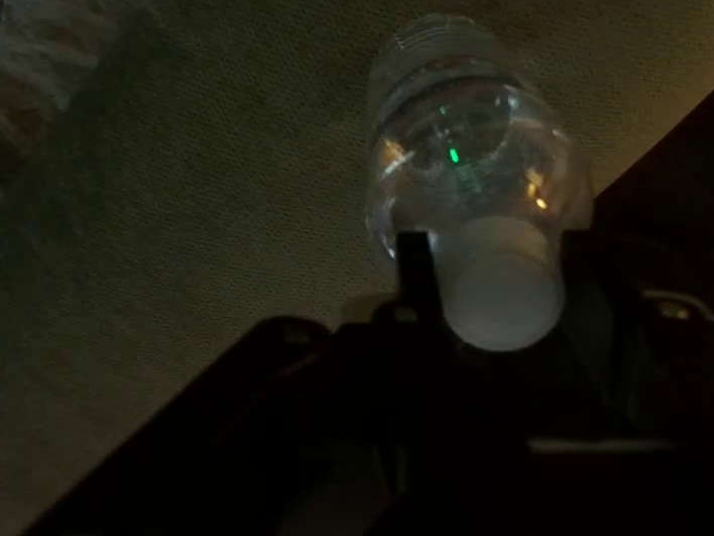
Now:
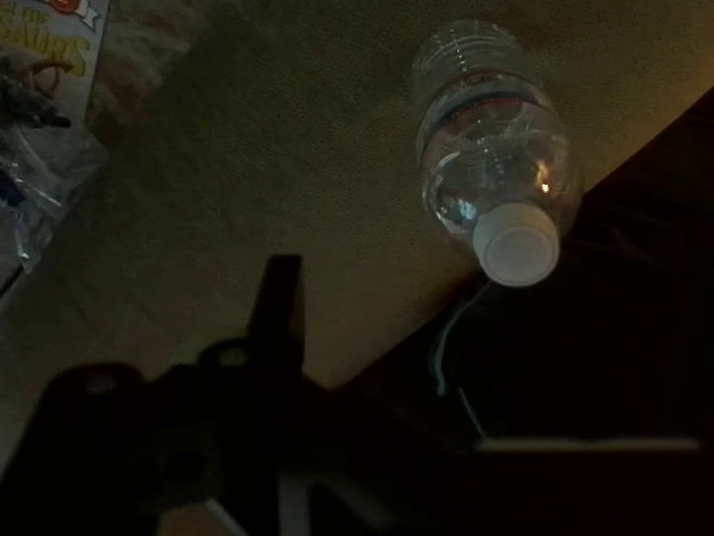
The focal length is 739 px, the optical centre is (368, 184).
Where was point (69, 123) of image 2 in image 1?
out of view
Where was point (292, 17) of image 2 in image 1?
[219, 21]
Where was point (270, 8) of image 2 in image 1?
[191, 11]
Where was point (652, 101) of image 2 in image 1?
[654, 108]
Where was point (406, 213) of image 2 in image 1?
[370, 255]
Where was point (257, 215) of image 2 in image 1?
[187, 266]
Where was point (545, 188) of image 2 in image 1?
moved
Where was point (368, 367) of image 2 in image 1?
hidden
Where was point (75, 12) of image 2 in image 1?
out of view
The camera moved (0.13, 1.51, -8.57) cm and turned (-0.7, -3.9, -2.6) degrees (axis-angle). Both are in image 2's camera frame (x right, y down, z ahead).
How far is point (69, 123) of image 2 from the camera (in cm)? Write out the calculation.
In image 1: out of view, so can't triangulate
Estimated depth: about 59.7 cm
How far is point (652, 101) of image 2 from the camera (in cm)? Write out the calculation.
In image 1: (654, 108)
Lens distortion: small
With the camera's turn undone = (654, 108) rotated by (0.7, 3.9, 2.6) degrees = (717, 111)
Disparity in x = 717 - 652 = 65 px
Pixels from centre = 717 - 368 = 349 px
Depth = (focal length * move right - pixels from centre * move ahead) / disparity = (739 * 0.13 - 349 * (-8.57)) / 65 = (96.07 - (-2990.93)) / 65 = 3087 / 65 = 47.5 cm
